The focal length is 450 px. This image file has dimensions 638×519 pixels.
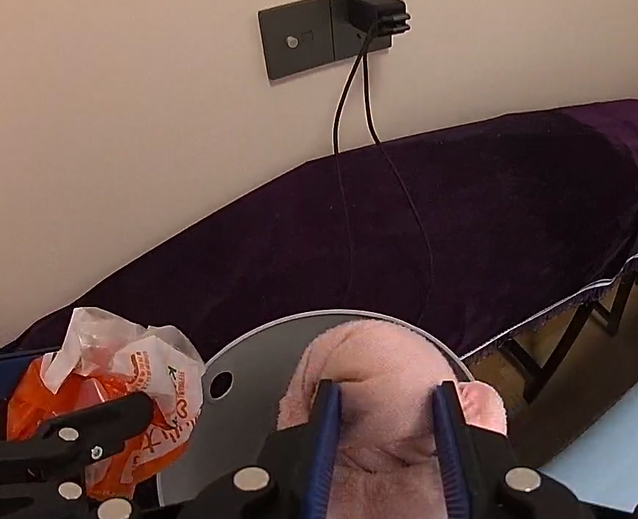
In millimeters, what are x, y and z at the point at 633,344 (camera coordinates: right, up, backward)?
(845, -225, -1004)

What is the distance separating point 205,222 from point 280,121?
158 millimetres

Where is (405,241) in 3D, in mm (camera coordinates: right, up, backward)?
(96, 20, -504)

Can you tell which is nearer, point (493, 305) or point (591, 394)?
point (493, 305)

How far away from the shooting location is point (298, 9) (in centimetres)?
46.1

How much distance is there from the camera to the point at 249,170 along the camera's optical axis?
1.893 feet

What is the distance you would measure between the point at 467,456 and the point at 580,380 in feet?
3.654

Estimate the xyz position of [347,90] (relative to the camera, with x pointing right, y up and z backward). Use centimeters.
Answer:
(3.2, 22.1, -56.4)

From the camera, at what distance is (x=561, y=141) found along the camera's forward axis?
58.4 cm

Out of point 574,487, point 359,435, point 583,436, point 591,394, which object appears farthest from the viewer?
point 591,394

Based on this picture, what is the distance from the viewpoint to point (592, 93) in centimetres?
78.9

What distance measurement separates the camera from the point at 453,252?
1.622 ft

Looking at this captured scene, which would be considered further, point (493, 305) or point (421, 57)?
point (421, 57)

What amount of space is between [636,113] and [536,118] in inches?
12.24

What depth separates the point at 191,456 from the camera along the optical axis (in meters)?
0.313

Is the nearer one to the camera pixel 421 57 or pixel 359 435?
pixel 359 435

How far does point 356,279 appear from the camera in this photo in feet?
1.579

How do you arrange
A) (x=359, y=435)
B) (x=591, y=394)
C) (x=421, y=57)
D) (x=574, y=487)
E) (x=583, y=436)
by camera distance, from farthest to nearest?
(x=591, y=394), (x=421, y=57), (x=583, y=436), (x=574, y=487), (x=359, y=435)

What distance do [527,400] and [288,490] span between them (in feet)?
3.469

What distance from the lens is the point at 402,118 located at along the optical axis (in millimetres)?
634

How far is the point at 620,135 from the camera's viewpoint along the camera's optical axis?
0.607m

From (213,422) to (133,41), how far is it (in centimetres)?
37.8

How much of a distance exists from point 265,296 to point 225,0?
323 mm
